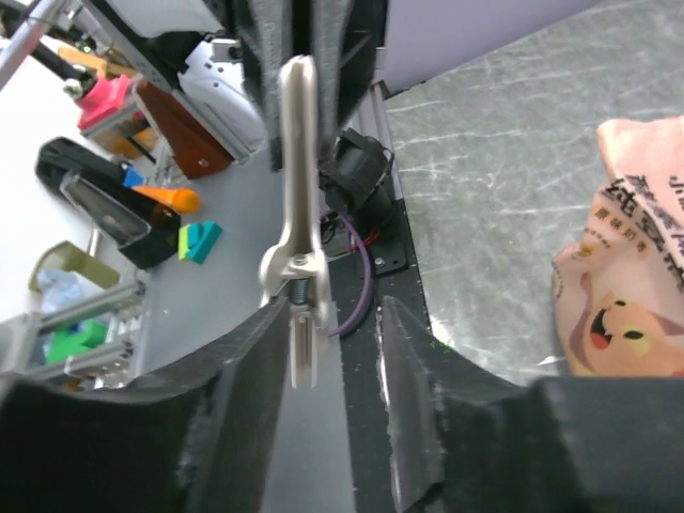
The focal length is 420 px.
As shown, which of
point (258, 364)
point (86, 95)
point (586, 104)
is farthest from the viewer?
point (86, 95)

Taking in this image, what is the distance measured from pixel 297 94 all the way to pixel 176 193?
75.0 centimetres

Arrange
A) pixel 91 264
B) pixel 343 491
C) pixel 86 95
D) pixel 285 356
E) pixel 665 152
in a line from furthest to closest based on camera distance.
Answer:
1. pixel 91 264
2. pixel 86 95
3. pixel 343 491
4. pixel 665 152
5. pixel 285 356

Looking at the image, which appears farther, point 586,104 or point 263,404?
point 586,104

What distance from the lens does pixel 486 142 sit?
1.976ft

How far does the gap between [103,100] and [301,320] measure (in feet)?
4.401

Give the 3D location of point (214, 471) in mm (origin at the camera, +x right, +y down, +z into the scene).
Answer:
(-22, 36, 68)

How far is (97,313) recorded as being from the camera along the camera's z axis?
2.638ft

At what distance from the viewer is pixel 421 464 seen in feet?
0.207

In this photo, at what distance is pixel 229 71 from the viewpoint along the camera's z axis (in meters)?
0.483

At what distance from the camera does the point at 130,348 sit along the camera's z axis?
0.707 meters

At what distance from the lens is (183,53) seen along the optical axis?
1.567 feet

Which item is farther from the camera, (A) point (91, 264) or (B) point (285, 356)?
(A) point (91, 264)

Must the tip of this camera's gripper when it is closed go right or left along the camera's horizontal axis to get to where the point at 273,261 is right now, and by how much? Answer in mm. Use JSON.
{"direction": "left", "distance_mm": 20}

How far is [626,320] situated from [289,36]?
0.315m

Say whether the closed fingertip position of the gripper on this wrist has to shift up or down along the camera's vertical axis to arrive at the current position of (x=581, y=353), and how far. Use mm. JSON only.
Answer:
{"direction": "down", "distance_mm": 65}

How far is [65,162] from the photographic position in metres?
2.383

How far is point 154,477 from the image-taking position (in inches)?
2.15

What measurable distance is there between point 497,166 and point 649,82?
8.37 inches

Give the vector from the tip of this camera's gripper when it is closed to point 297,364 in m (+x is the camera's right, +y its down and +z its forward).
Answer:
(-0.016, 0.027, 0.025)

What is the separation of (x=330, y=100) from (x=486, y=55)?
0.669m

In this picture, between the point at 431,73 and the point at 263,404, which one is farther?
the point at 431,73

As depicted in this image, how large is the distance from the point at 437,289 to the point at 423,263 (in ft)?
0.141

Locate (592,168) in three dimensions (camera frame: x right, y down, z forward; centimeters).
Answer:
(29.8, -10.6, 51.2)

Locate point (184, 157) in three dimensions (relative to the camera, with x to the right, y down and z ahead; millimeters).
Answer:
(-329, -192, 830)

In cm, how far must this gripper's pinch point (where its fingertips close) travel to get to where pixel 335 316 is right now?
42.1

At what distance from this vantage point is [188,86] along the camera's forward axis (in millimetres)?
492
